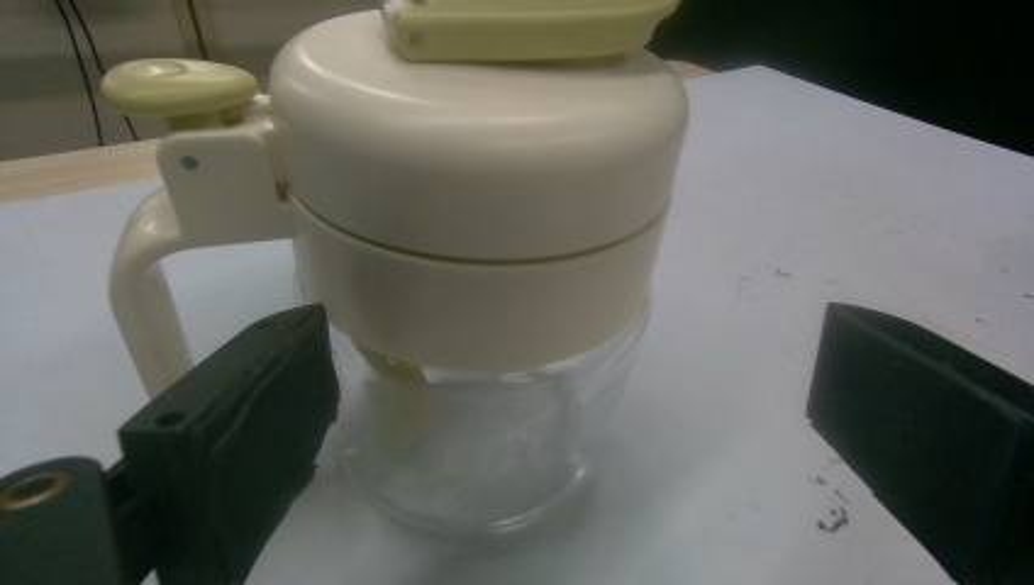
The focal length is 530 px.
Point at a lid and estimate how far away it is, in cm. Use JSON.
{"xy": [471, 162], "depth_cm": 7.6}
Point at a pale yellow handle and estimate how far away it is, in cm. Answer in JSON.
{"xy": [184, 91], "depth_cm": 8.1}
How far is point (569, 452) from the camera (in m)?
0.169
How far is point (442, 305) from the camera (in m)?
0.088
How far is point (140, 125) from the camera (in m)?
1.198
